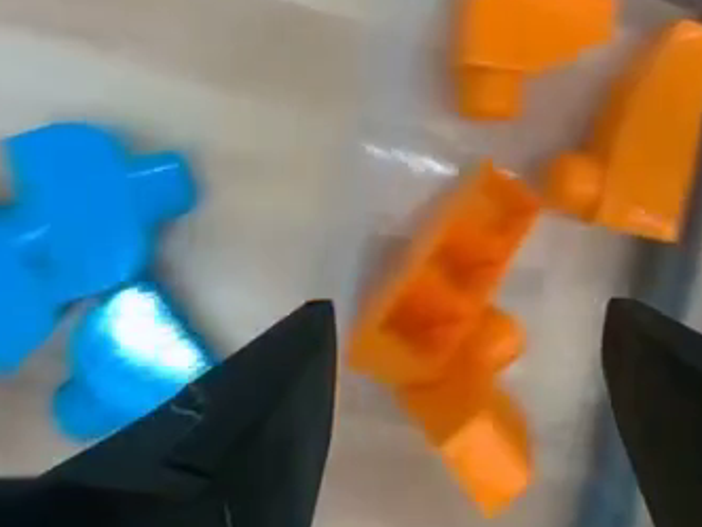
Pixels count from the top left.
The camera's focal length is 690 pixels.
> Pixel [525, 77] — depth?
28.4 cm, roughly.
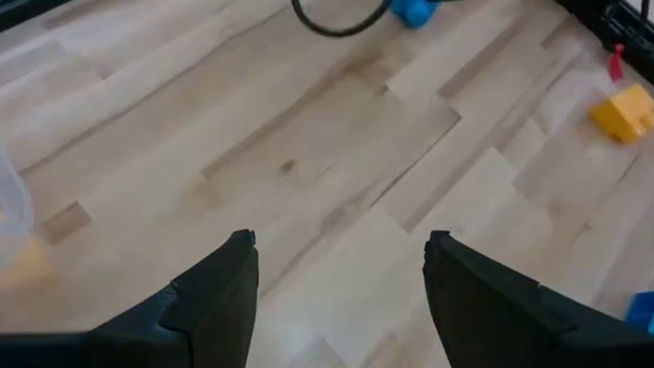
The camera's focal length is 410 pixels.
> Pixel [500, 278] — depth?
8.0 cm, roughly.
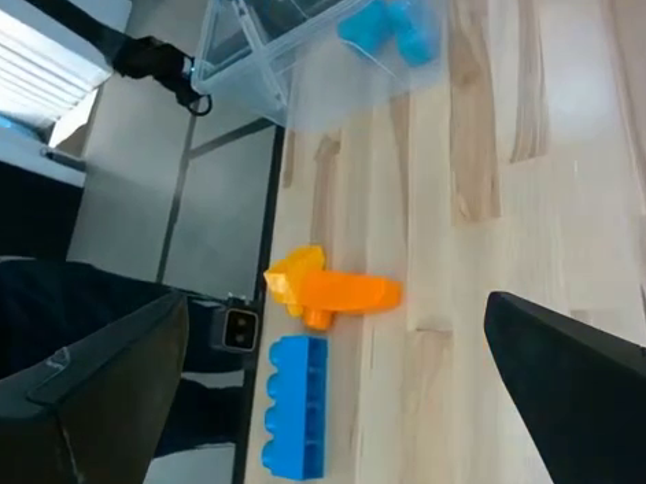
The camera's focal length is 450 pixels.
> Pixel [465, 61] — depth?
45.0 cm, roughly.
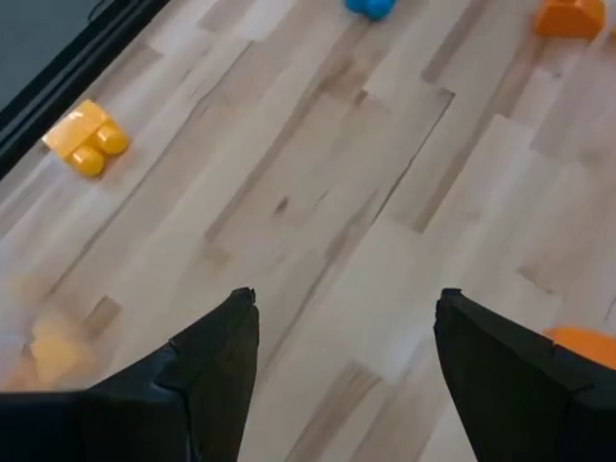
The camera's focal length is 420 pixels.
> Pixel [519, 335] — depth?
7.7 cm, roughly.
